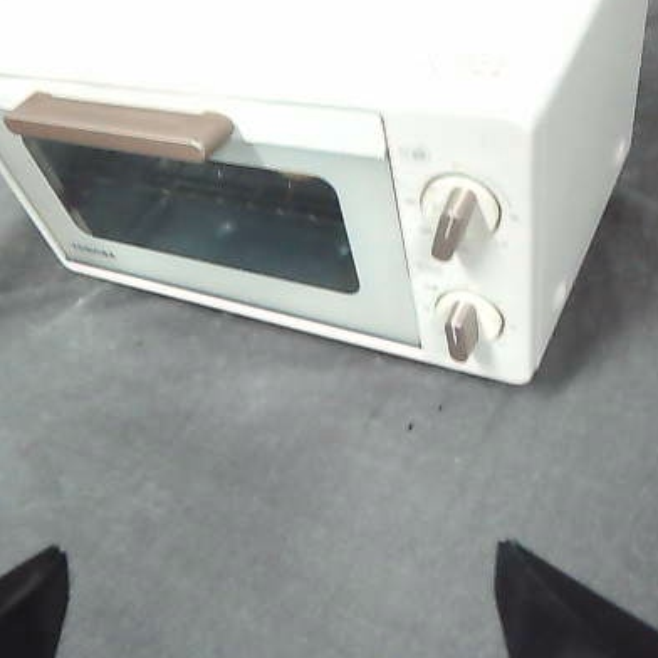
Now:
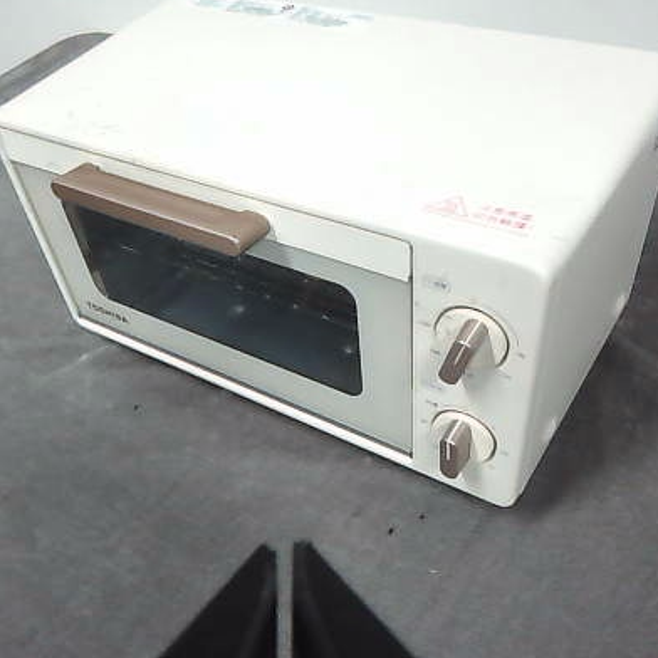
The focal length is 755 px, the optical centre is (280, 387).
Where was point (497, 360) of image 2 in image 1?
[491, 227]
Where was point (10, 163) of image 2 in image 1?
out of view
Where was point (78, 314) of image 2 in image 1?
[65, 258]
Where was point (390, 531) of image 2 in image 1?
[409, 427]
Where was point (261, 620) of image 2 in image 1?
on the gripper
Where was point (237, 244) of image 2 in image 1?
[201, 148]
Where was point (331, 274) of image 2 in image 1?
[305, 166]
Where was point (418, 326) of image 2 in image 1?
[404, 205]
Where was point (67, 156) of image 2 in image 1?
[16, 88]
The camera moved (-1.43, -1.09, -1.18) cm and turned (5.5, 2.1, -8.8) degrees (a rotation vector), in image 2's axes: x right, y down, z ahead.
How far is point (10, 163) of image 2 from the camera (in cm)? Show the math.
In image 1: out of view, so can't triangulate
Depth ≈ 49.5 cm
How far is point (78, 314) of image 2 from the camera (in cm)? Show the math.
In image 1: (65, 258)
Lens distortion: small
Corrected for the turn = (65, 258) rotated by (-5.5, -2.1, 8.8) degrees = (55, 297)
Parallax in x = 55 - 78 = -23 px
Pixels from centre = 55 - 280 = -225 px
Depth = (focal length * move right - pixels from centre * move ahead) / parallax = (755 * (-1.43) - (-225) * (-1.18)) / (-23) = (-1079.65 - 265.5) / (-23) = -1345.15 / (-23) = 58.5 cm
